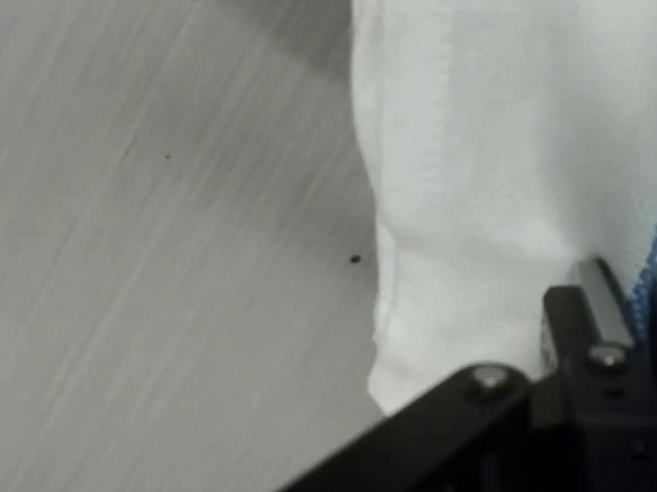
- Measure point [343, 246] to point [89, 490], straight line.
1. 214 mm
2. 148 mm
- 2.
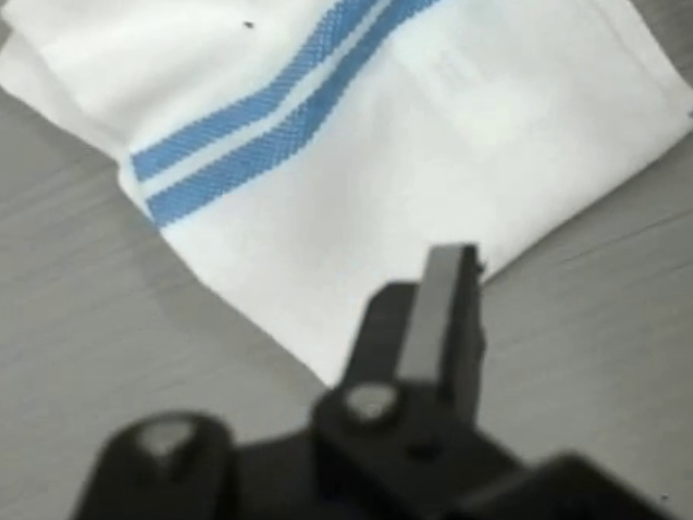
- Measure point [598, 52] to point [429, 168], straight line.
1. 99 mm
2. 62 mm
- 2.
